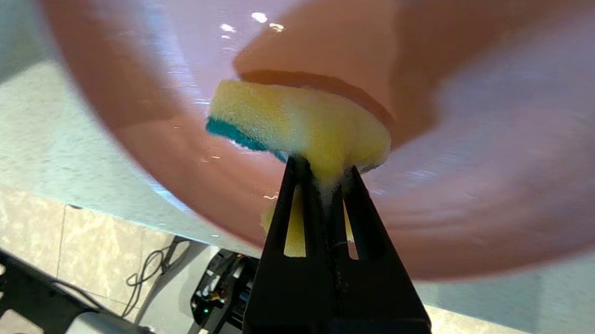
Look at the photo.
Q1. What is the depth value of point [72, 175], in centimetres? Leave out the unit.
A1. 36.6

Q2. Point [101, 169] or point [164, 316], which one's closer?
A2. point [101, 169]

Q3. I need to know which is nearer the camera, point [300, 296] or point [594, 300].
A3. point [300, 296]

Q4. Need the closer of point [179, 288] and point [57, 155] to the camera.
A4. point [57, 155]

